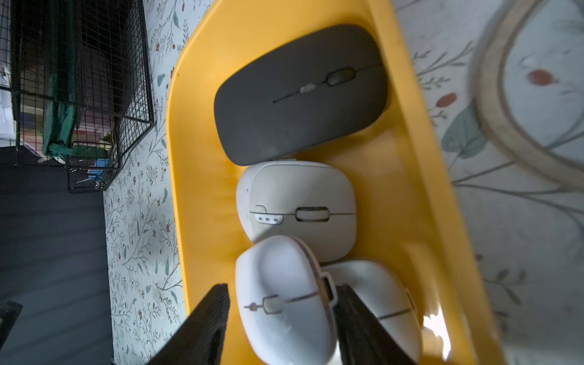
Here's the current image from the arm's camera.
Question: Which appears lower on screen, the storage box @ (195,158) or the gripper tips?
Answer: The gripper tips

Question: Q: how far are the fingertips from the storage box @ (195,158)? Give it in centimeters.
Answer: Roughly 12.9 centimetres

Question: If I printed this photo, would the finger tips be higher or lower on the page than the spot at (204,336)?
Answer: Higher

